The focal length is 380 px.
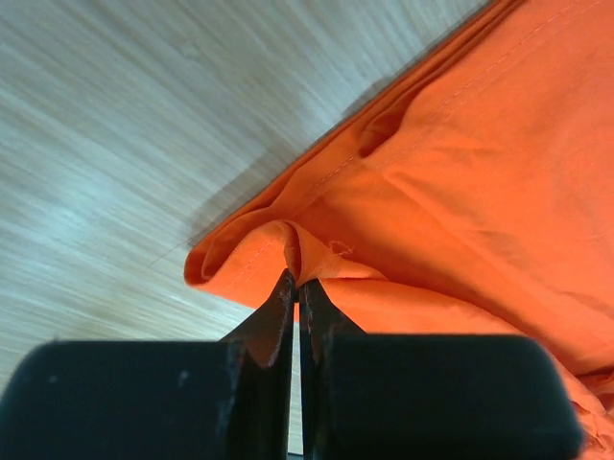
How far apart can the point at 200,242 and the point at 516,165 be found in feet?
0.478

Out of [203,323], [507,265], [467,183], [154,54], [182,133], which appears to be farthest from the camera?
[203,323]

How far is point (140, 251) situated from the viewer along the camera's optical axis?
0.181 m

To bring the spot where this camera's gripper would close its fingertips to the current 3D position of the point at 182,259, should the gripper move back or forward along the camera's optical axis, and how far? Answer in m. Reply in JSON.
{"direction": "forward", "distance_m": 0.039}

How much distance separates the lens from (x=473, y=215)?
0.177 metres

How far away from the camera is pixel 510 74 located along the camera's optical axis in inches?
5.15

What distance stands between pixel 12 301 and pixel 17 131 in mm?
116

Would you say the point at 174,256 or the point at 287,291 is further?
the point at 174,256

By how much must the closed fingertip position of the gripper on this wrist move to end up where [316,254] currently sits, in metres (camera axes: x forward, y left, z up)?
(0.006, -0.007, 0.009)

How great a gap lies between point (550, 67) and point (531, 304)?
170 mm

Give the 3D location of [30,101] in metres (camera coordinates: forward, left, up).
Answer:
(0.123, 0.092, 0.043)

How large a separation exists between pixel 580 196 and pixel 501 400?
7.47 inches

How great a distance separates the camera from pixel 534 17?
0.117m

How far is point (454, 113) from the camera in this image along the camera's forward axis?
0.453 ft

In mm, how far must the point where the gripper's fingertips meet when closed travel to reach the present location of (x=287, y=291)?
31

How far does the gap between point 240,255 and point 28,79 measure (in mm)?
98

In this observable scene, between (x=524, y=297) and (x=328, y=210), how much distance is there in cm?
15.6

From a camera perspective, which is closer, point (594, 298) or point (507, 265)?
point (507, 265)

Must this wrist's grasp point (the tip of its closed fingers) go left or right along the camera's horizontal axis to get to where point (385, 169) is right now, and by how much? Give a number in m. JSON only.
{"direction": "right", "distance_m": 0.035}

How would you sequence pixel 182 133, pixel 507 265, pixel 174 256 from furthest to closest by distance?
pixel 507 265
pixel 174 256
pixel 182 133

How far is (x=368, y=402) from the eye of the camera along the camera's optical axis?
31 mm

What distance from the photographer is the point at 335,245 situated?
0.185 meters

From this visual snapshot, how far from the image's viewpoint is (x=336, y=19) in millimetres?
114

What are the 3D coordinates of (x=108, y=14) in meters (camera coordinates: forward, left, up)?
(0.107, 0.057, 0.062)

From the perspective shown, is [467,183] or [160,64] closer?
[160,64]

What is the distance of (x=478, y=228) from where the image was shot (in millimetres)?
185

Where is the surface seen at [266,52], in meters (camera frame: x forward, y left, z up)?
(0.119, 0.013, 0.057)
